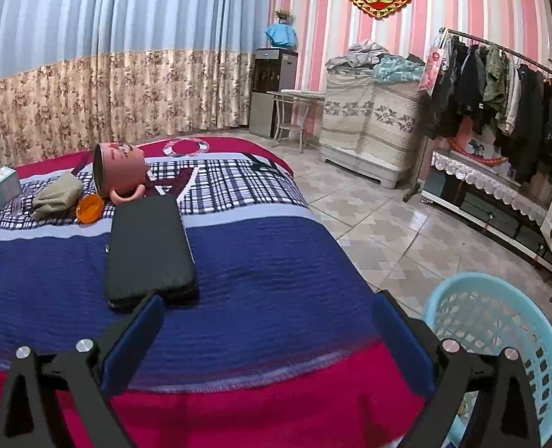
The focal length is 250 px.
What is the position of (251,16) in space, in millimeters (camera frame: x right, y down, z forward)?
(-259, -2373, 2182)

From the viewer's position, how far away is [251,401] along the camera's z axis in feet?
0.403

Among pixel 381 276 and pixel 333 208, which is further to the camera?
pixel 333 208

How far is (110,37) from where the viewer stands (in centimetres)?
138.9

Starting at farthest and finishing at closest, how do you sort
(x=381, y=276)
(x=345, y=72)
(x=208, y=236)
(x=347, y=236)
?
(x=345, y=72) > (x=347, y=236) > (x=381, y=276) > (x=208, y=236)

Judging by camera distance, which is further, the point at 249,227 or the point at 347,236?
the point at 347,236

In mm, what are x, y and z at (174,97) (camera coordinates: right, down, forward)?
(-1024, -1284, 2209)

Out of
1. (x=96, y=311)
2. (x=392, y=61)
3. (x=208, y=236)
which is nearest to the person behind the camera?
(x=96, y=311)

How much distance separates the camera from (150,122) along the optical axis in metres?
2.168

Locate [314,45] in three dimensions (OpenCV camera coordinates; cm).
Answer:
(42.9, -188.6, 218.7)

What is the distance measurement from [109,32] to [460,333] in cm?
271.0

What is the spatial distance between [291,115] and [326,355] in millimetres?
2630

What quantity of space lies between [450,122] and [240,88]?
221.7 cm

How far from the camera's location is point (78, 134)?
1647 millimetres

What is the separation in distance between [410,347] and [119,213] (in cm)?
28.8

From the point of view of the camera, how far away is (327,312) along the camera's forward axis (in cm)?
19.0

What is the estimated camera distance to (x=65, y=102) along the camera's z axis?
1.415 m

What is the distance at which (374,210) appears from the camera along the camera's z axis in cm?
148.1

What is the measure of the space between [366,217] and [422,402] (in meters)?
1.355

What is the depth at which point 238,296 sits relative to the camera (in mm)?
196

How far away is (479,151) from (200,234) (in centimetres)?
220.3

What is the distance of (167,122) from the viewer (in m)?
2.303

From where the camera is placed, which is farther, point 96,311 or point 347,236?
point 347,236
